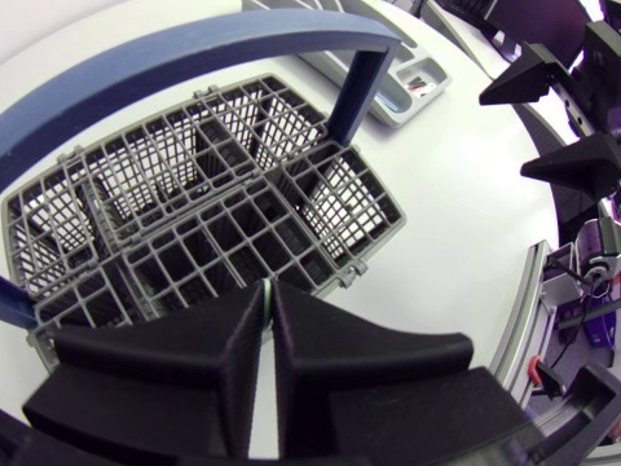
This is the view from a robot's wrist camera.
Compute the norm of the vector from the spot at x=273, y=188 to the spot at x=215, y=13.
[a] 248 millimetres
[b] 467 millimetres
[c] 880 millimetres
[b] 467 millimetres
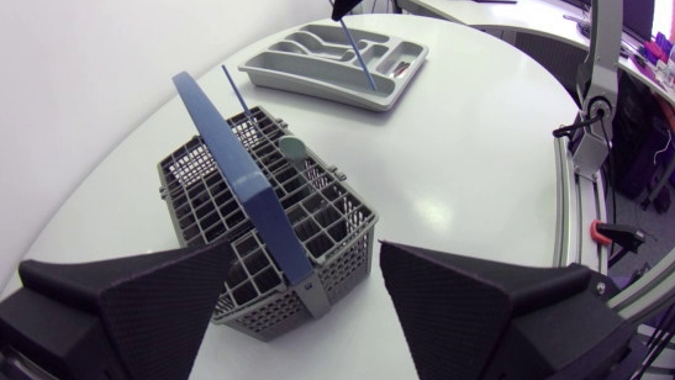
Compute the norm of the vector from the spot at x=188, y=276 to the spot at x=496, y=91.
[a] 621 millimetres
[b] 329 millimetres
[a] 621 millimetres
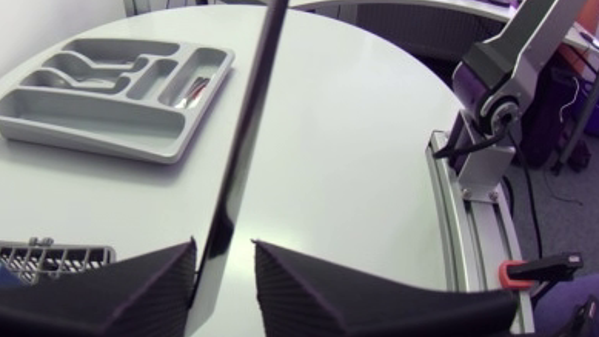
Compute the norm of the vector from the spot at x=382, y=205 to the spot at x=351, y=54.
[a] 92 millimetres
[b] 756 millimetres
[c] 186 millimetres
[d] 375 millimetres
[d] 375 millimetres
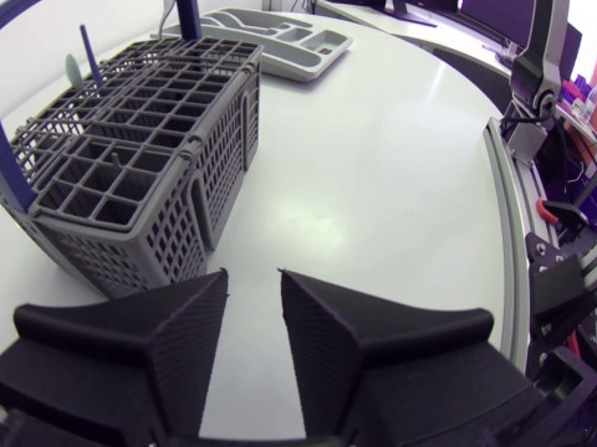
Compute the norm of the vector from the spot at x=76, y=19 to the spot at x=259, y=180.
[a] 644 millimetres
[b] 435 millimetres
[a] 644 millimetres
